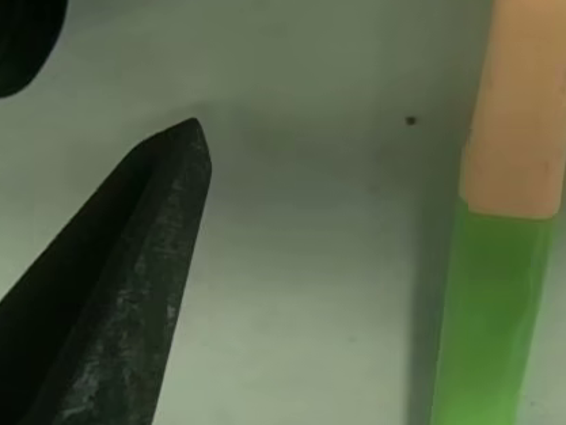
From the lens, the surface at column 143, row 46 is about 12.7 centimetres away.
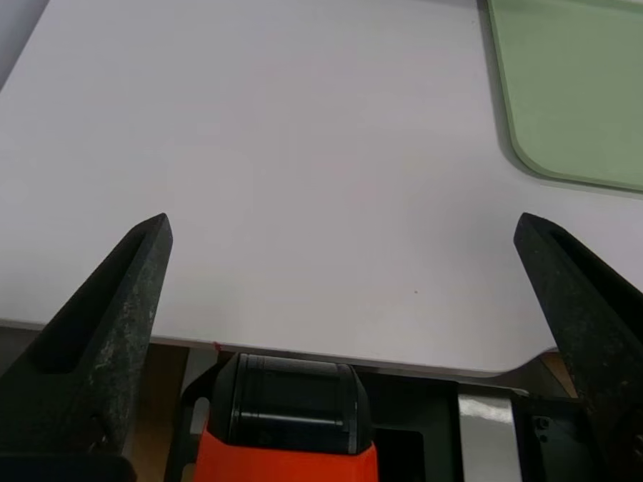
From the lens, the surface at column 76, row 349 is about 8.0 centimetres away.
